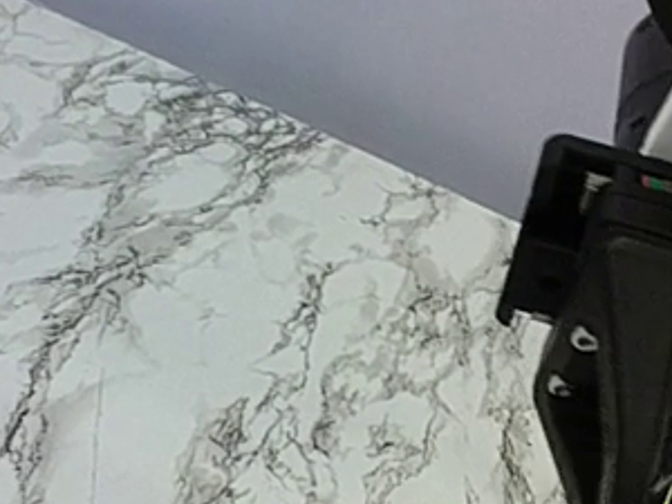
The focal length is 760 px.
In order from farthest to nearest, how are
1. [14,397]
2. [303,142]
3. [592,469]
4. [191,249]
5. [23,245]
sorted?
[303,142] → [191,249] → [23,245] → [14,397] → [592,469]

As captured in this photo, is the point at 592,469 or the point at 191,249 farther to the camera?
the point at 191,249

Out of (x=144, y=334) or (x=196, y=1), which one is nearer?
(x=144, y=334)

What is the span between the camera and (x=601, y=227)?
156 mm

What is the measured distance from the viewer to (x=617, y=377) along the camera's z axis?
14.3 cm

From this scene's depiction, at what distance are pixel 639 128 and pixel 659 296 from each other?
0.082 meters

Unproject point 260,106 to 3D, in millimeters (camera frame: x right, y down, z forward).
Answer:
(-69, -133, 685)

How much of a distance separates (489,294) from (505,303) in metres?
0.384

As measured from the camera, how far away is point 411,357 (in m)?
0.509

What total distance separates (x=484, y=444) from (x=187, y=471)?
18.9 cm

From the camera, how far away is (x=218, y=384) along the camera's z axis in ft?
1.474

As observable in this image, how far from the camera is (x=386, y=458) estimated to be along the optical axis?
443 millimetres

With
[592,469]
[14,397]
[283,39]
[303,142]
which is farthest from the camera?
[283,39]

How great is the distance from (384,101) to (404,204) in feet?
0.410

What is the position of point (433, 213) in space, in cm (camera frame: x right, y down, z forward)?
(8.2, -3.2, 63.4)

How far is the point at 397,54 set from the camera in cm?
67.2

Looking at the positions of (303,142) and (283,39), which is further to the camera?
(283,39)

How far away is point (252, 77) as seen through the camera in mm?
738

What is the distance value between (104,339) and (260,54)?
1.230 feet

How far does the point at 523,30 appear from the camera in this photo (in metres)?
0.618

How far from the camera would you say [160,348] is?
0.455 metres

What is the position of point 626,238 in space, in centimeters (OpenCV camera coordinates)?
(6.2, -0.2, 15.3)

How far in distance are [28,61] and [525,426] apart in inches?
20.35
